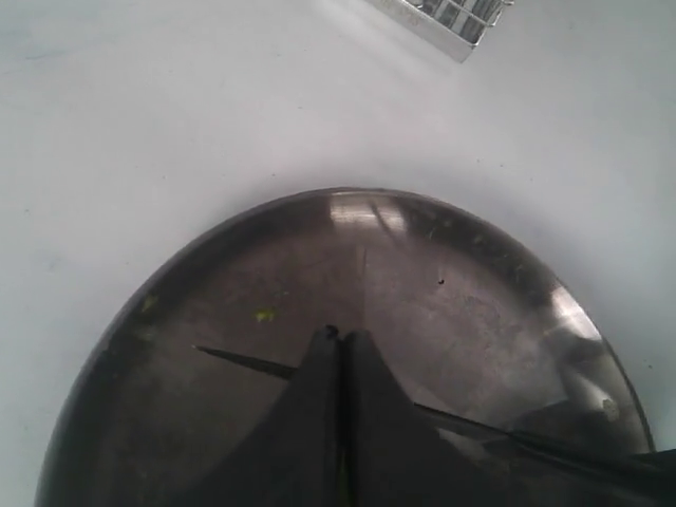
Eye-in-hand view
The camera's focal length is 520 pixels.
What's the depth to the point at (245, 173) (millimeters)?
I'd say 258 millimeters.
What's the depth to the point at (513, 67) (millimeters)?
I'd say 347 millimeters.
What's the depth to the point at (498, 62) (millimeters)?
I'd say 344 millimeters.
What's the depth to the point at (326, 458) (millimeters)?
I'd say 69 millimeters.
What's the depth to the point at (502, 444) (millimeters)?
I'd say 231 millimeters.
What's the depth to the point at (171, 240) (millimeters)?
I'd say 234 millimeters.
